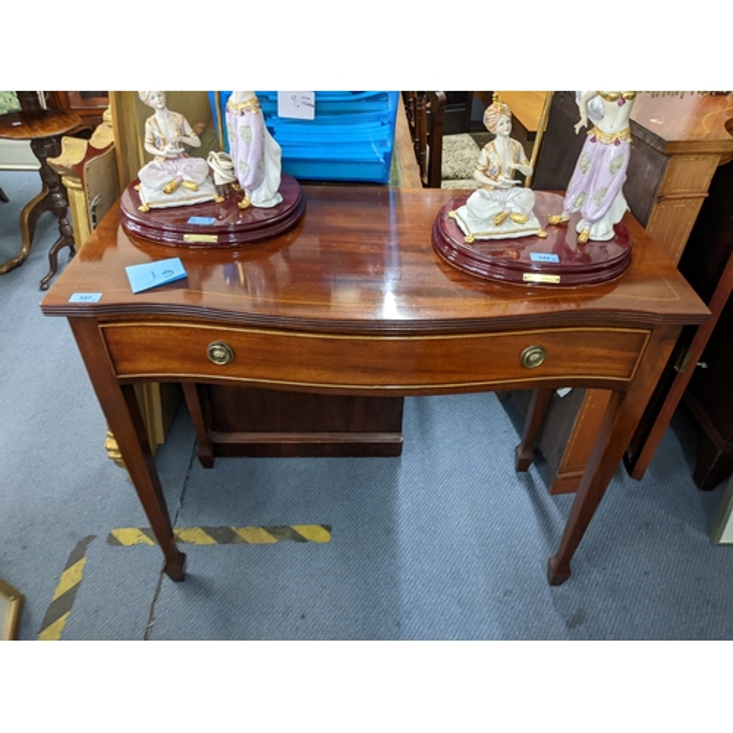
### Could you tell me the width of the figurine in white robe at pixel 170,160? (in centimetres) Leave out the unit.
10

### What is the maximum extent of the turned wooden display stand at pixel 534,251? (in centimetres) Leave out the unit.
29

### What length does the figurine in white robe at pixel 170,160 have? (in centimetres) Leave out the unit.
18

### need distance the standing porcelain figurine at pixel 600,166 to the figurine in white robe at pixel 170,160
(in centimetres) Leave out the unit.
66

